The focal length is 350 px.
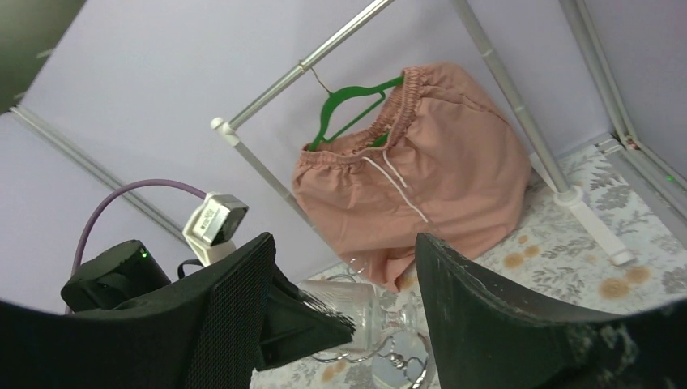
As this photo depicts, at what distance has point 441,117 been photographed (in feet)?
2.05

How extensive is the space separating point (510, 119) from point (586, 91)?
0.20 m

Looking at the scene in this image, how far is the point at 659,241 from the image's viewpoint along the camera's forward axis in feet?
1.82

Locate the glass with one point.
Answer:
[360, 312]

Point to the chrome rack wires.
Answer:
(397, 361)

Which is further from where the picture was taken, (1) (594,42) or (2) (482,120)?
(1) (594,42)

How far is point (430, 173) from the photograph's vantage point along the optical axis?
0.70 m

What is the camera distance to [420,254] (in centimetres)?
13.9

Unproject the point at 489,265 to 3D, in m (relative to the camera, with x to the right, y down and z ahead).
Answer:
(0.303, 0.142, 0.742)

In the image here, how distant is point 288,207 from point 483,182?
567 mm

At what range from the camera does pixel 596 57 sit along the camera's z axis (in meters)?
0.69

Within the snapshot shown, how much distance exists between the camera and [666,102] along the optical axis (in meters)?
0.56

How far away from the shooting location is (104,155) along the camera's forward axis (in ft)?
3.26

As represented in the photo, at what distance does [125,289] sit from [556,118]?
2.845 ft

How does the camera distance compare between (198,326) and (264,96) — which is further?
(264,96)

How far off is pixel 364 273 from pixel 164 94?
659 mm

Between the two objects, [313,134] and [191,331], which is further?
[313,134]

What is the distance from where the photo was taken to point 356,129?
0.69 metres

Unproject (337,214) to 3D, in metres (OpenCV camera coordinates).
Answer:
(-0.021, 0.035, 0.777)
